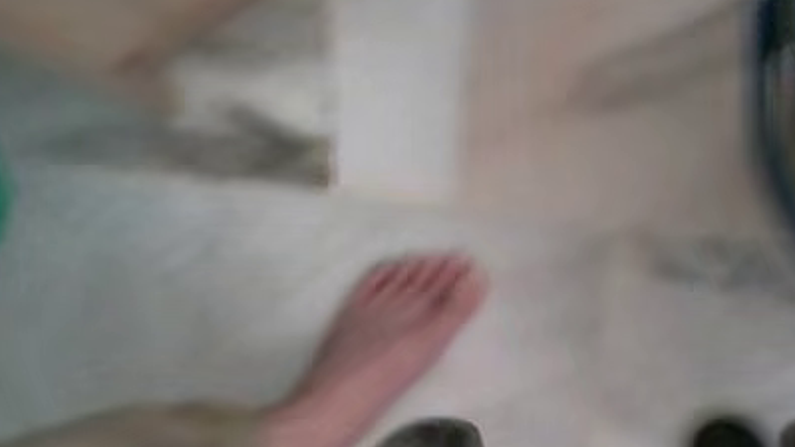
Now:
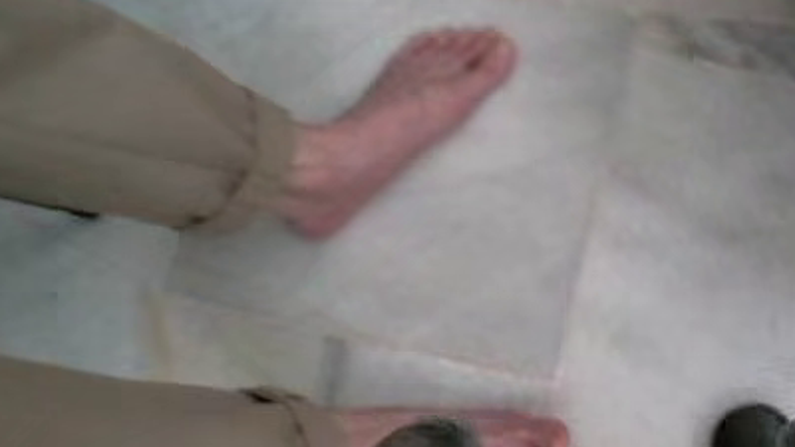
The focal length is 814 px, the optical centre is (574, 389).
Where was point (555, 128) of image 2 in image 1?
[534, 359]
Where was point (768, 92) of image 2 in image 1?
[753, 313]
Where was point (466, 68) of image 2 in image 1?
[433, 307]
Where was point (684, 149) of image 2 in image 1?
[672, 378]
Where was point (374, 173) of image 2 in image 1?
[351, 435]
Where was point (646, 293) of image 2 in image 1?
out of view
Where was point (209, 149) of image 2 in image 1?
out of view
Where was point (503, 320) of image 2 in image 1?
out of view
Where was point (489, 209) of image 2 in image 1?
out of view
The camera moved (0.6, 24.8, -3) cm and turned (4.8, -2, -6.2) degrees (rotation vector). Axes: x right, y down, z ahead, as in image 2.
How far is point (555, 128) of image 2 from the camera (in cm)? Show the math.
Same point in image 1: (534, 359)
Lens distortion: small
Corrected for the turn = (534, 359) rotated by (-4.8, 2, 6.2) degrees = (562, 424)
Disparity in y = 424 − 128 = 296 px
Pixels from centre = 424 − 389 = 35 px
Depth = (focal length × move down − pixels from centre × move ahead) / disparity = (814 × 24.8 − 35 × (-3)) / 296 = (20187.2 − (-105)) / 296 = 20292.2 / 296 = 68.6 cm
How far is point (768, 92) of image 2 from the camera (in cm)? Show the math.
Same point in image 1: (753, 313)
Lens distortion: small
Corrected for the turn = (753, 313) rotated by (-4.8, 2, 6.2) degrees = (786, 402)
Disparity in y = 402 − 92 = 310 px
Pixels from centre = 402 − 389 = 13 px
Depth = (focal length × move down − pixels from centre × move ahead) / disparity = (814 × 24.8 − 13 × (-3)) / 310 = (20187.2 − (-39)) / 310 = 20226.2 / 310 = 65.2 cm
